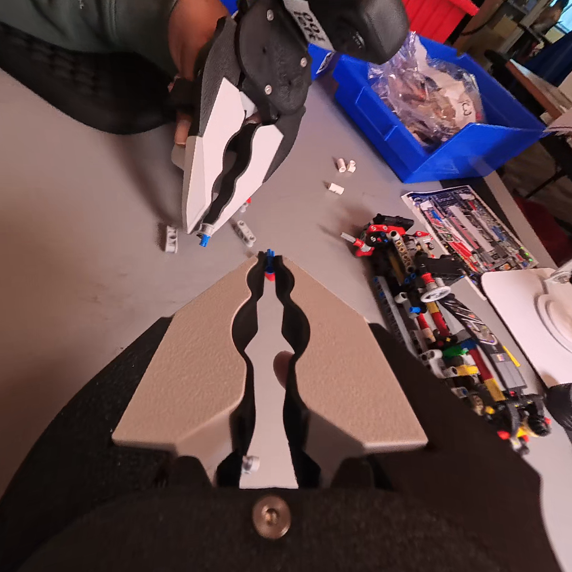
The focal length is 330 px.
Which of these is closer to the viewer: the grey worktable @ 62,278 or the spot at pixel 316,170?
grey worktable @ 62,278

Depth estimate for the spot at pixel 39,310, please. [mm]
179

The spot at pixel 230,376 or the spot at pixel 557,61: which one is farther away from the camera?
spot at pixel 557,61

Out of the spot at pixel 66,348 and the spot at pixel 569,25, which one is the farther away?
spot at pixel 569,25

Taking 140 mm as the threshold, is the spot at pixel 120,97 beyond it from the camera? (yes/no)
Yes

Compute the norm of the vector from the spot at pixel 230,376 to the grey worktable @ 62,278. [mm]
173

